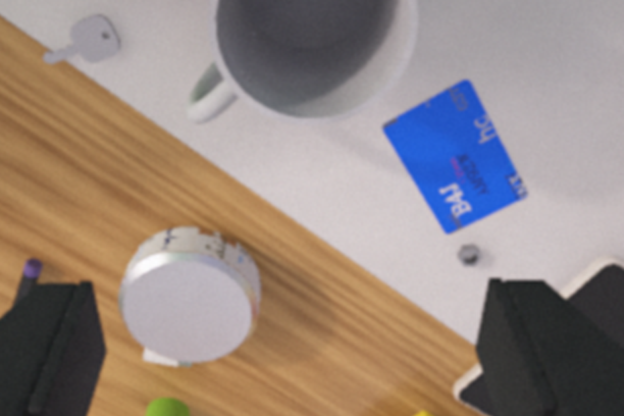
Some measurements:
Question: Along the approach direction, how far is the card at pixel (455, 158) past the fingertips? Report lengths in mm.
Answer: 254 mm

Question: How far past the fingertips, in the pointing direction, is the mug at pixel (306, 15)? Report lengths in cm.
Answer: 25.6 cm

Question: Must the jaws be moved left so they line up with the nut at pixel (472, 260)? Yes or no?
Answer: No

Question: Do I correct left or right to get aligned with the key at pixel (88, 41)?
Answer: Left

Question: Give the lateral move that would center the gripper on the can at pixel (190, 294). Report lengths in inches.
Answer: Left by 2.2 in

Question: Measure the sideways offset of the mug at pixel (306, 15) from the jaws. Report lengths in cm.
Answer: Right by 1.0 cm

